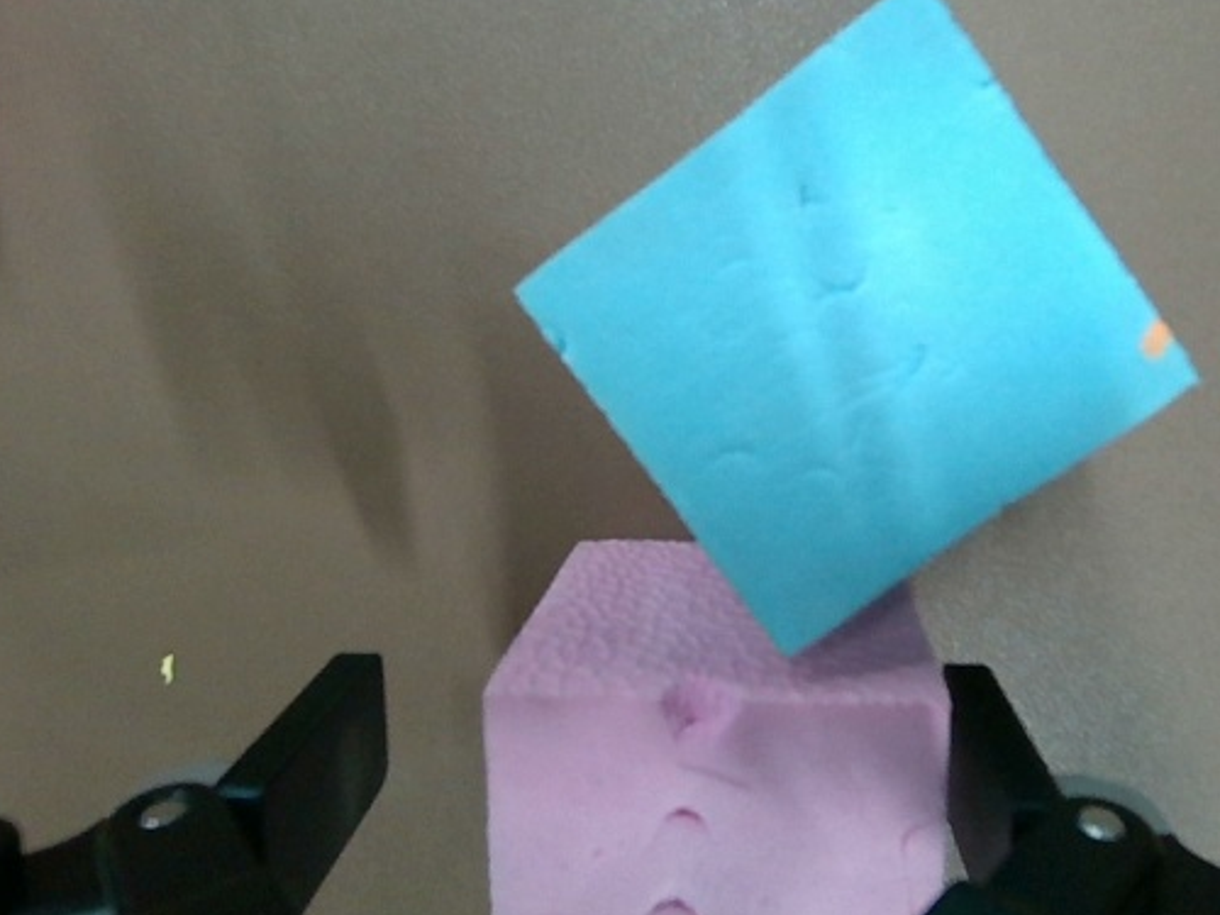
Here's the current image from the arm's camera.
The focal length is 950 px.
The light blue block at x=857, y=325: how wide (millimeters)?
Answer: I'd estimate 60 mm.
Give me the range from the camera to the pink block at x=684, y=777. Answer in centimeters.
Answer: Roughly 12.2 cm from the viewpoint.
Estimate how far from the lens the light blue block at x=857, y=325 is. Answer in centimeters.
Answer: Maybe 11.3 cm.
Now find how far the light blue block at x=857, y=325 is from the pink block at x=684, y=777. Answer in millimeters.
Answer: Close to 63 mm.
